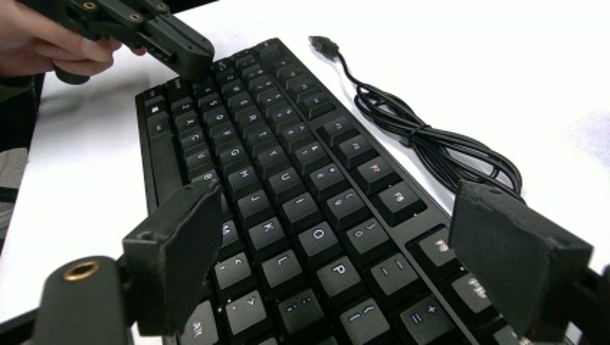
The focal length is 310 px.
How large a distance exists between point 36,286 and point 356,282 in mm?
169

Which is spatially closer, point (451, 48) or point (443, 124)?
point (443, 124)

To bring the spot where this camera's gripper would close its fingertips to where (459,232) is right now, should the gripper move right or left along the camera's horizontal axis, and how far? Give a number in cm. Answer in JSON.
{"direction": "right", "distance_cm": 3.5}

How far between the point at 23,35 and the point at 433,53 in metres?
0.287

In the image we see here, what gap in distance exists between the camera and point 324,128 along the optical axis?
7.02 inches

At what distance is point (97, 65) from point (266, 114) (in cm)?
14.5

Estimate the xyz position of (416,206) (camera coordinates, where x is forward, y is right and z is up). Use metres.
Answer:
(0.138, 0.049, -0.015)

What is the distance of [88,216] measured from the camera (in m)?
0.192

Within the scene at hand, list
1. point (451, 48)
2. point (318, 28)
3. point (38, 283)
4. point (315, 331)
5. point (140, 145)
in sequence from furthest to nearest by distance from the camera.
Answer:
1. point (318, 28)
2. point (451, 48)
3. point (140, 145)
4. point (38, 283)
5. point (315, 331)

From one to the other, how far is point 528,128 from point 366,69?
12.0 cm

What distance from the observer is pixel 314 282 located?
127 millimetres

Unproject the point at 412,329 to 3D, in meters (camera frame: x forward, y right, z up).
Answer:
(0.106, 0.037, -0.054)

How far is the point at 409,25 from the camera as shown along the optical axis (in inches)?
11.15

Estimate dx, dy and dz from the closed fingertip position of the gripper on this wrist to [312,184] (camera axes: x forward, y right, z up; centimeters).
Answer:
(4.3, -0.5, 0.1)

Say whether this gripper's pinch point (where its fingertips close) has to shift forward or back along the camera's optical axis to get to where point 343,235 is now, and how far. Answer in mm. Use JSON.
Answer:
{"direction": "forward", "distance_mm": 24}

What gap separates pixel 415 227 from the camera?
13.3 cm

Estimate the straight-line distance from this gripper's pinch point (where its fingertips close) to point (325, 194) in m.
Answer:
0.040

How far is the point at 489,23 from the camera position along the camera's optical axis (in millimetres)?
265

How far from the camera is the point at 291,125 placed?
0.616 ft

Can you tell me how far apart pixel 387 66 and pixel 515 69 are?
0.292 ft

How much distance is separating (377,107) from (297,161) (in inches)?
2.65

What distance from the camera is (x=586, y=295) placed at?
0.058 m

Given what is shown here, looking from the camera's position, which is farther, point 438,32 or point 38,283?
point 438,32

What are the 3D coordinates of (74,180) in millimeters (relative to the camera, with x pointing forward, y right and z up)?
(216, -161, -5)

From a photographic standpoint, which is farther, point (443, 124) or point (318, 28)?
point (318, 28)

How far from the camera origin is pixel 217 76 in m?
0.240

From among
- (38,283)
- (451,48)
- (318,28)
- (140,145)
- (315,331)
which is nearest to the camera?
(315,331)
